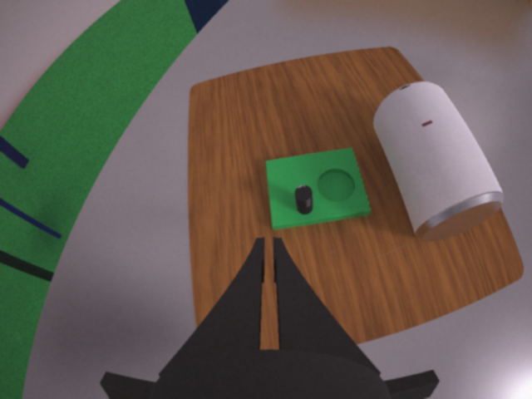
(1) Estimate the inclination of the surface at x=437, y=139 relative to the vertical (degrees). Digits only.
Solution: 68
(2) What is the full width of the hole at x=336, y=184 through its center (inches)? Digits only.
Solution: 1.3
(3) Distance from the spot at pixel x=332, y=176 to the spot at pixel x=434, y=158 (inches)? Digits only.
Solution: 3.7
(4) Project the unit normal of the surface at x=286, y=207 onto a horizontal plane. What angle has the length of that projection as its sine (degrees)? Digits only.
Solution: 0
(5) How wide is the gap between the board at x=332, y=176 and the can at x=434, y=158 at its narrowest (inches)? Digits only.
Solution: 1.0
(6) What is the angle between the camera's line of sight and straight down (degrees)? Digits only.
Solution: 29
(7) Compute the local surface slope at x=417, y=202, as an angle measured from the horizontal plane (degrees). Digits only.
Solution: 75
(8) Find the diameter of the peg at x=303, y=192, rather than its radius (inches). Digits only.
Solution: 0.5
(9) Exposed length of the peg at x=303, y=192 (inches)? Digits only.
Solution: 1.0
